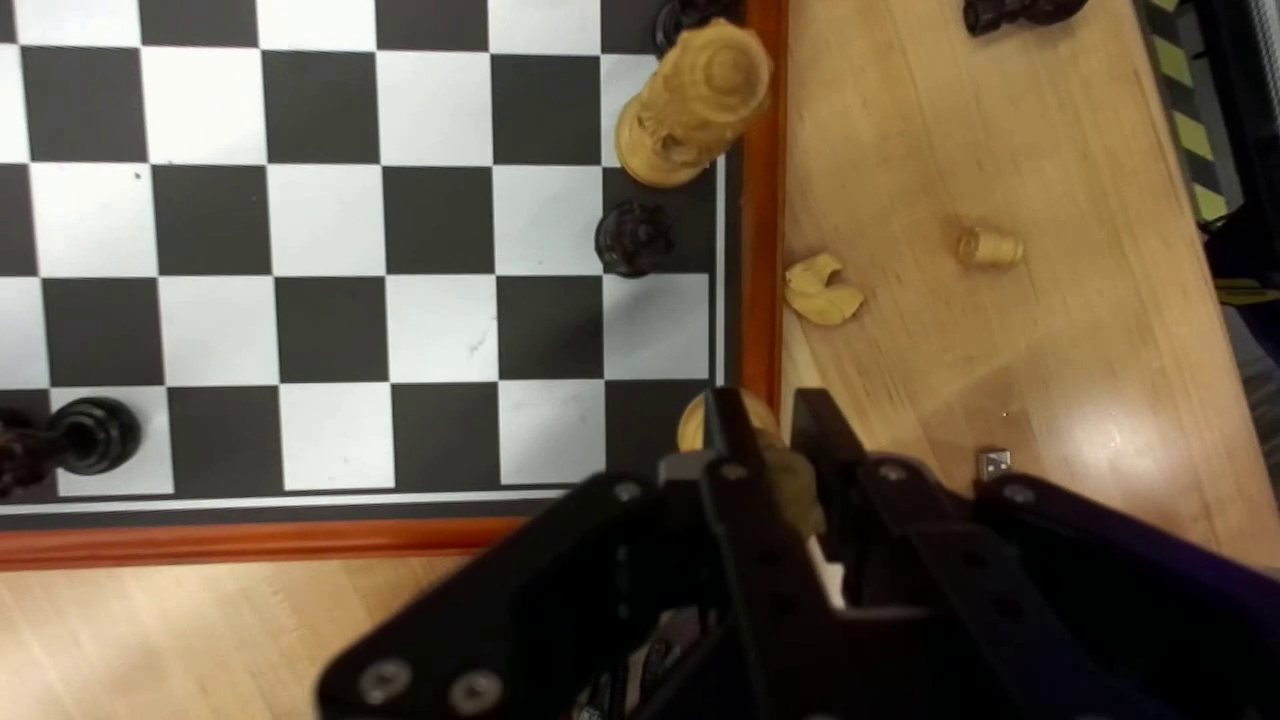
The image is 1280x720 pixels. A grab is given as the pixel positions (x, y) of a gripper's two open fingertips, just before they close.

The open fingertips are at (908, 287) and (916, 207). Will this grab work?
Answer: No

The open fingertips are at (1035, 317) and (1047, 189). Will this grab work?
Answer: No

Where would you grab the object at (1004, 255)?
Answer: [[981, 294], [989, 203]]

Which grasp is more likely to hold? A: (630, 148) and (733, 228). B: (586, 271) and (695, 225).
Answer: B

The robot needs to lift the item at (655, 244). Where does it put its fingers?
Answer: [[600, 190], [663, 292]]

